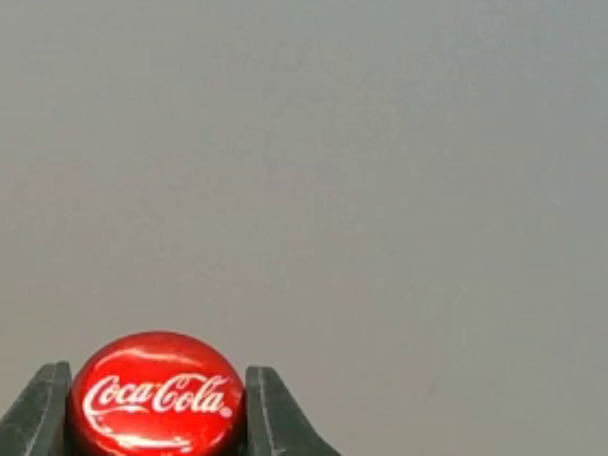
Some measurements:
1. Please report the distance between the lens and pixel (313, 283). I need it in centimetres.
56.5
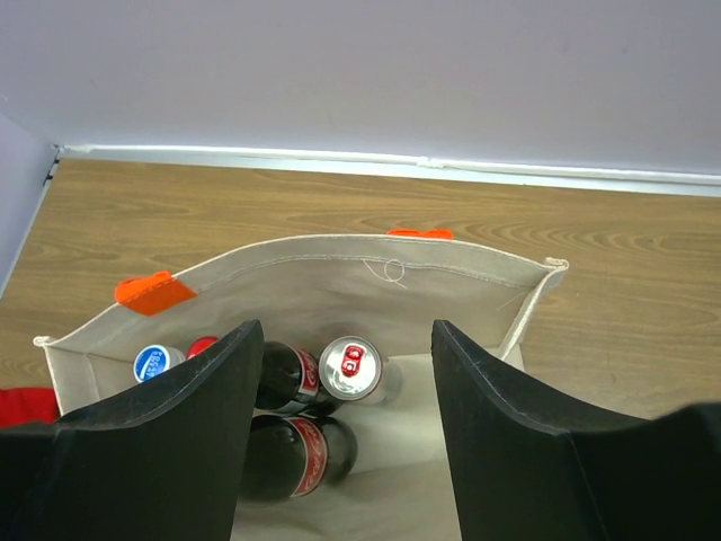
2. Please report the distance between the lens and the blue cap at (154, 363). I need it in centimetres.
31.2
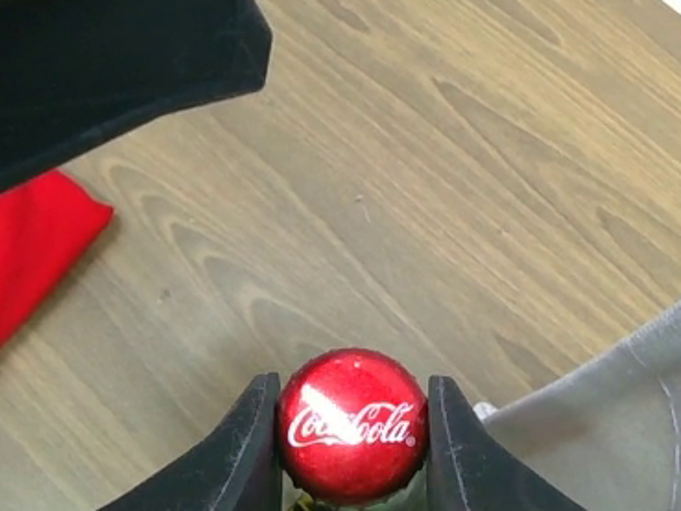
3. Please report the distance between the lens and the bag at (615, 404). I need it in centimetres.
15.4
